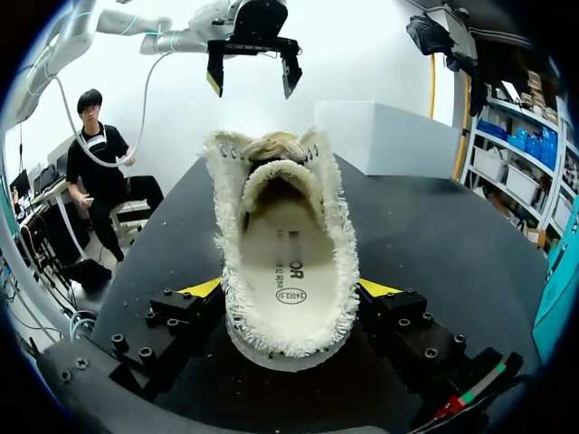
- Pick the nearer of the insole at (289,257) and the point at (418,94).
- The insole at (289,257)
- Pick the nearer of the point at (346,173) and the point at (251,365).
- The point at (251,365)
- Pick the nearer of the point at (407,155) and the point at (403,259).
- The point at (403,259)
- Pick the nearer of the point at (260,151) and the point at (167,187).
- The point at (260,151)
- For the log: distance between the point at (418,94) and the insole at (289,257)?
- 2011 mm
